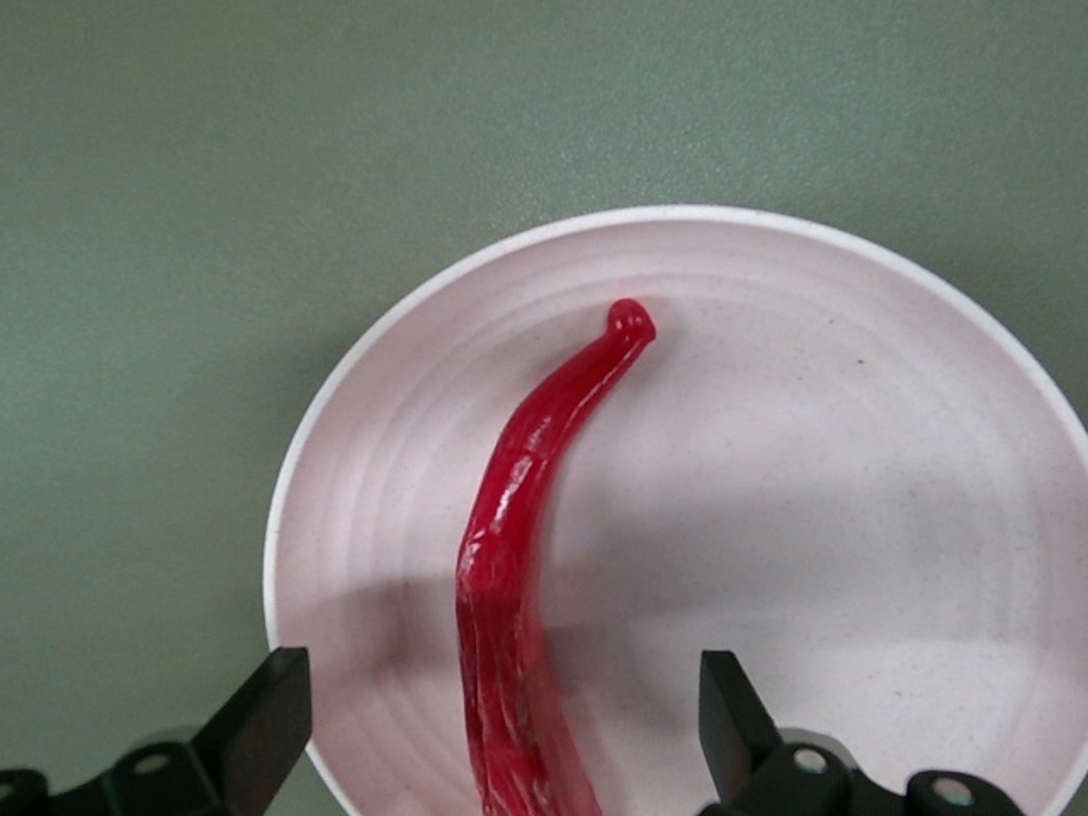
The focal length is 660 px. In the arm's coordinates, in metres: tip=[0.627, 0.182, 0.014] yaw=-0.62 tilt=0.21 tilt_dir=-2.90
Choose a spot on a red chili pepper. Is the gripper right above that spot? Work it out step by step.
Red chili pepper: at (527, 764)
Where the gripper would land: (507, 664)
Offset right in the picture ≈ 0.006 m
Offset up in the picture ≈ -0.019 m
Picture right, in the arm's axes = (cos(yaw), sin(yaw)) = (cos(-0.62), sin(-0.62)) = (0.814, -0.581)
Picture up, in the arm's axes = (-sin(yaw), cos(yaw)) = (0.581, 0.814)
Move = offset right × picture right + offset up × picture up = 0.006 × (0.814, -0.581) + (-0.019) × (0.581, 0.814) = (-0.006, -0.019) m
Target = tip + move = (0.627, 0.182) + (-0.006, -0.019) = (0.621, 0.163) m
Distance to move = √((-0.006)² + (-0.019)²) = 0.01992 m
Lined up (within 0.02 m)? 0.01992 < 0.02, so yes
